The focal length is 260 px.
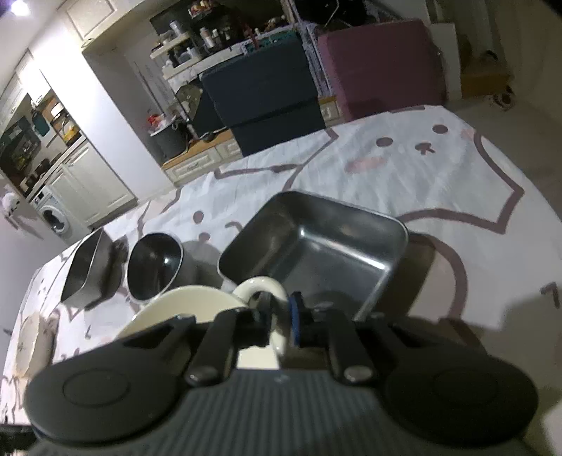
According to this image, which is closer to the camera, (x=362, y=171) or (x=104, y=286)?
(x=362, y=171)

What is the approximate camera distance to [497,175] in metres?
0.21

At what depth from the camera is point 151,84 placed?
179.3 cm

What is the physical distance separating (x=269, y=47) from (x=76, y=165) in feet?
7.07

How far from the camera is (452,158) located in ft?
0.81

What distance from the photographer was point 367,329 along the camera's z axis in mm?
80

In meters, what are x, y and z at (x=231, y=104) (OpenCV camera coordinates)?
(-0.184, -0.498, 0.870)

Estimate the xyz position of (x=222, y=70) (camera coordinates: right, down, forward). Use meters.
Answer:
(-0.203, -0.585, 0.760)

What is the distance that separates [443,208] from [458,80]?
7.106 ft

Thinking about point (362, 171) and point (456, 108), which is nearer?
point (362, 171)

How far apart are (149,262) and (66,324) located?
0.25 meters

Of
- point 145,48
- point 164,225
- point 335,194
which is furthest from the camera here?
point 145,48

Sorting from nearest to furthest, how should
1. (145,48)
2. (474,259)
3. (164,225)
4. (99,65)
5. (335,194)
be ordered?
(474,259) → (335,194) → (164,225) → (99,65) → (145,48)

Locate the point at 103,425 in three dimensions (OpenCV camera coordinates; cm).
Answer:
(-3.5, 3.7, 3.2)

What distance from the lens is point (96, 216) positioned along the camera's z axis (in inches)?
90.53

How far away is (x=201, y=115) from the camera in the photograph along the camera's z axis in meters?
1.77

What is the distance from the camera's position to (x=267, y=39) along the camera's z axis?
1.33 meters

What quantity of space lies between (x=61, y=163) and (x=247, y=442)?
2.77 m

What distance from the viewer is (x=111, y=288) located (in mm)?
333

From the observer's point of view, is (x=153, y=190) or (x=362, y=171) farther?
(x=153, y=190)

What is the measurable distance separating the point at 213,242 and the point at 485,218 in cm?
29.6

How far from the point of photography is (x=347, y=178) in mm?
289

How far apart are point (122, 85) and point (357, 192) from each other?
7.267 ft
